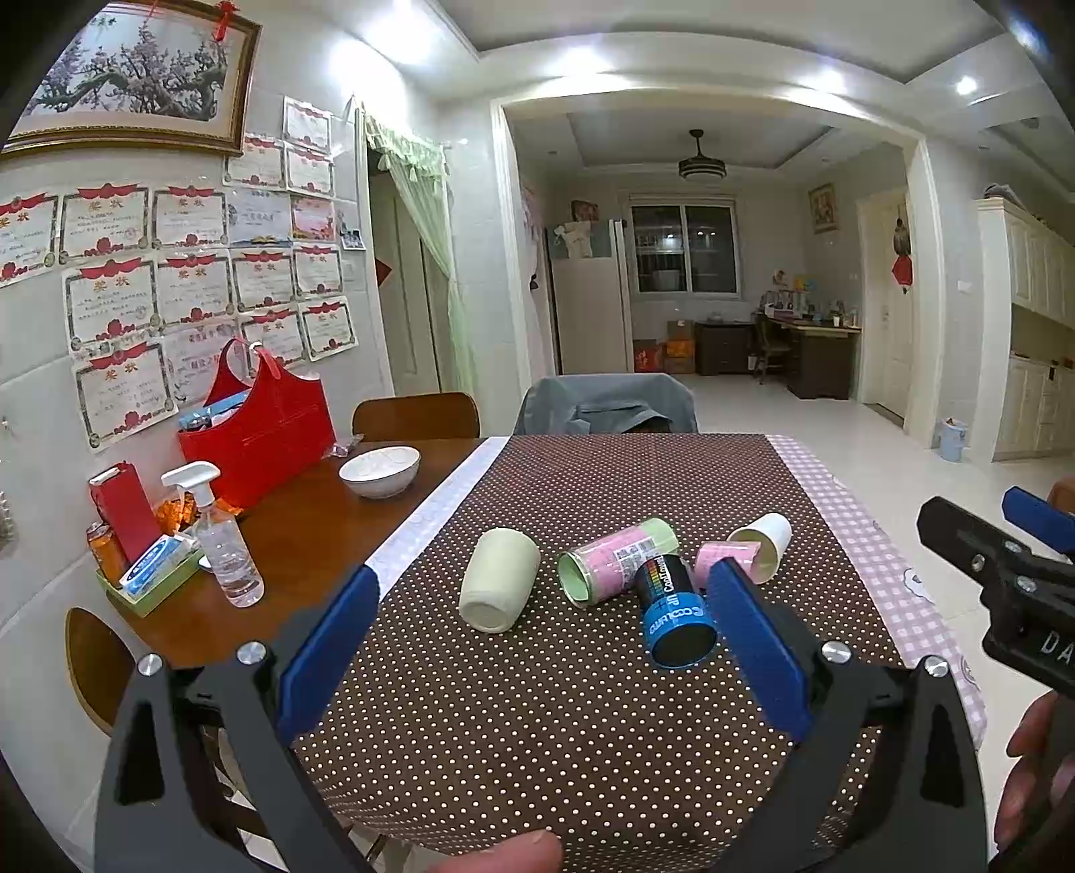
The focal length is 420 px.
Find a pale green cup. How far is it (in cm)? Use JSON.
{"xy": [499, 588], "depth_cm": 39.8}
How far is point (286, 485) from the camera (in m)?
0.854
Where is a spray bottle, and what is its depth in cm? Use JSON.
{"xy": [226, 544], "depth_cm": 43.5}
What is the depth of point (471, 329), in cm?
250.0
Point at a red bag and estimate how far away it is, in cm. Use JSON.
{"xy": [259, 430], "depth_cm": 78.6}
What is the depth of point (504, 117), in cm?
201.9
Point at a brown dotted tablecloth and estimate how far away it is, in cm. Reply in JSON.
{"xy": [572, 726], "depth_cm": 29.2}
